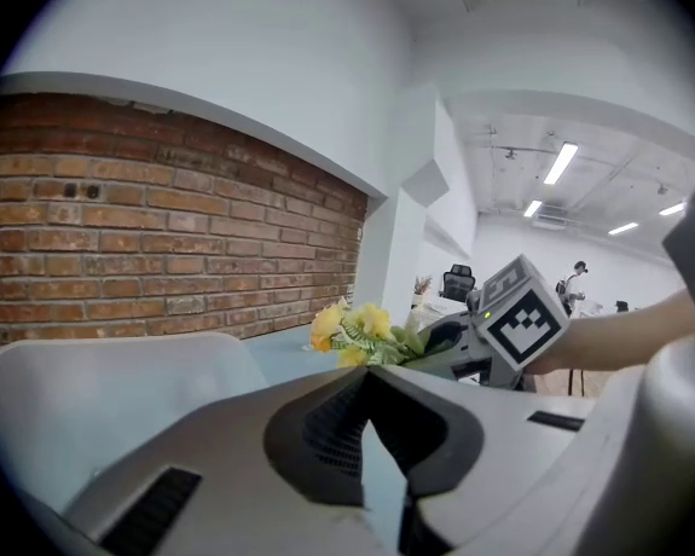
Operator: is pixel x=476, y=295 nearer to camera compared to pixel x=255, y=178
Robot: yep
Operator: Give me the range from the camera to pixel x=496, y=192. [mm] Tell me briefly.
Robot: It's 3159 millimeters away.
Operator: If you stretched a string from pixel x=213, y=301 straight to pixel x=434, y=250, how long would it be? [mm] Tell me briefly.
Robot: I get 2193 millimeters.
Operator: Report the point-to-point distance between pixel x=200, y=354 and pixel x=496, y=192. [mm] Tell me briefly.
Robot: The distance is about 5067 millimeters.
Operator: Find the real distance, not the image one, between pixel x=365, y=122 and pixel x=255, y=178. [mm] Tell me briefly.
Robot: Close to 499 millimeters.
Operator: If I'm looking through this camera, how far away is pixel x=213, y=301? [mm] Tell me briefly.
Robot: I'd say 496 millimeters.
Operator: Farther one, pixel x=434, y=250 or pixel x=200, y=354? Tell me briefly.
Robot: Pixel x=434, y=250.
